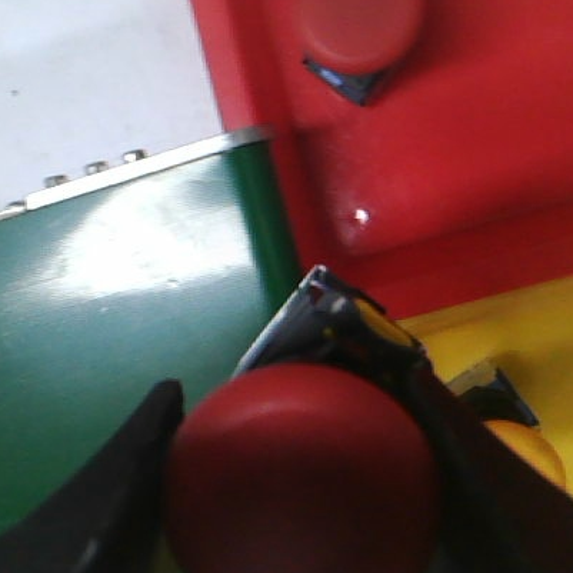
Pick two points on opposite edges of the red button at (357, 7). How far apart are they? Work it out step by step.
Physical size ≈ 3.6 cm
Endpoints: (299, 7), (423, 7)
Size in the image = 423 - 299 = 124 px
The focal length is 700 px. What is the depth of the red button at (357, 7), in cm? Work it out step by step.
Depth = focal length × physical size / size in the image = 700 × 3.6 / 124 = 20.3 cm
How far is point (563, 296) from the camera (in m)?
0.274
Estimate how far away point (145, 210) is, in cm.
22.3
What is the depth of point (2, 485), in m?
0.236
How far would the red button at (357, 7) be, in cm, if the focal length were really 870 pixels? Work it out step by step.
Depth = focal length × physical size / size in the image = 870 × 3.6 / 124 = 25.3 cm
